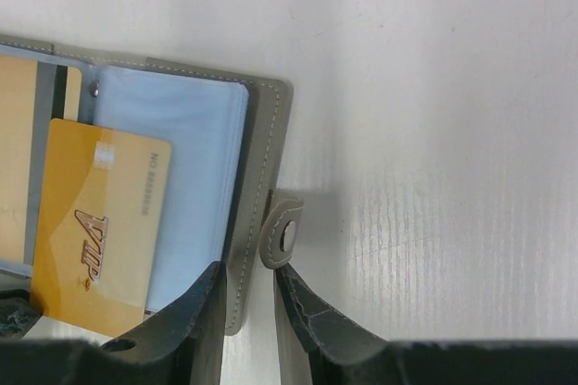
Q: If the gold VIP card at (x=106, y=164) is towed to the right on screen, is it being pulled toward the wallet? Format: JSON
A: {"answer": "yes"}
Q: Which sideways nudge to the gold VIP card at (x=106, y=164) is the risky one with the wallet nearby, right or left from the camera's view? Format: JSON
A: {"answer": "right"}
